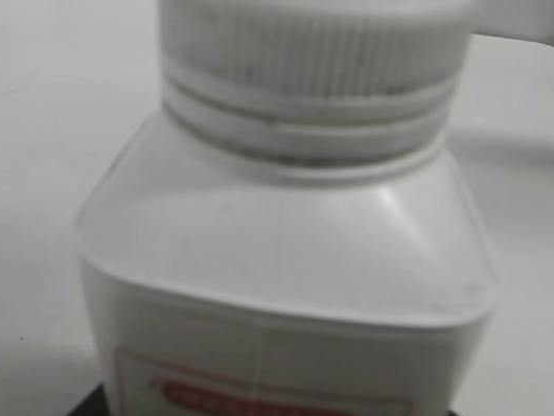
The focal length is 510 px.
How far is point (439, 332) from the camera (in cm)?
17.7
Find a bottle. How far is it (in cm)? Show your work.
Location: (290, 277)
Edge pixels: (79, 250), (488, 250)
Span in pixels = 488 - 79 = 409 px
Real span ≈ 17.2 cm
Distance from the camera = focal length * real span / span in pixels = 510 * 17.2 / 409 = 21.4 cm
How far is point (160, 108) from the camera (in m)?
0.321
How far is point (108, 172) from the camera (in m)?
0.253
